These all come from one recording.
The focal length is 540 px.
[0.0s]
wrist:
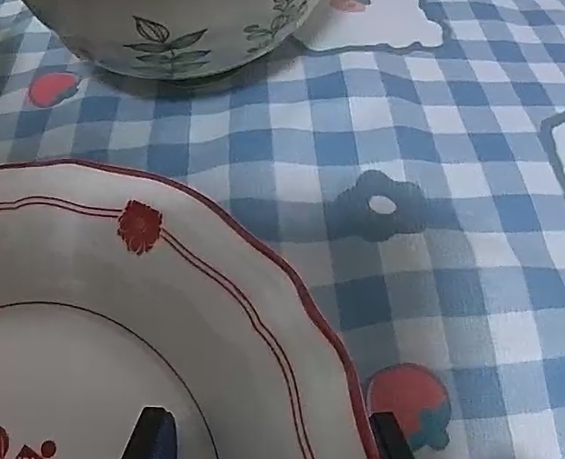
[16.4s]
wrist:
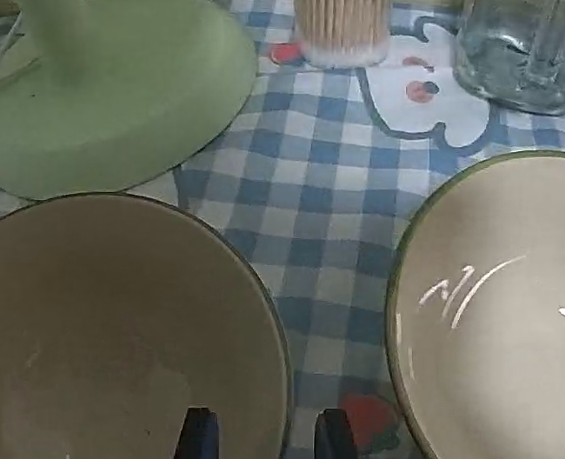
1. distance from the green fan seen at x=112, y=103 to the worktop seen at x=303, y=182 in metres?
0.106 meters
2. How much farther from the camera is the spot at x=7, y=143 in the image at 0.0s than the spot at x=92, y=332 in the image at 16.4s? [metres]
0.026 meters
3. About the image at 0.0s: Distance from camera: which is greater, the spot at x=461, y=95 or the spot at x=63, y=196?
The spot at x=461, y=95
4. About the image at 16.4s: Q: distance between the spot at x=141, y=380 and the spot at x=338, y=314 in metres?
0.083 meters
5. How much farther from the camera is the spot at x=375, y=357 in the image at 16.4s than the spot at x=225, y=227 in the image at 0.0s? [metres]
0.073 meters
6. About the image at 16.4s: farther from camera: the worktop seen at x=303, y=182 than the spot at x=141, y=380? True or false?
True
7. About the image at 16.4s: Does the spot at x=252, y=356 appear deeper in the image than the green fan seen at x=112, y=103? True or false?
False
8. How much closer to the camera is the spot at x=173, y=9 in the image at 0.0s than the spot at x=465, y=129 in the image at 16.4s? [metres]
0.126 meters
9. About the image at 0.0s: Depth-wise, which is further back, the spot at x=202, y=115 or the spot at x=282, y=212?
The spot at x=202, y=115
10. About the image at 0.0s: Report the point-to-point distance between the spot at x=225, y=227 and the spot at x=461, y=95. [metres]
0.122 meters
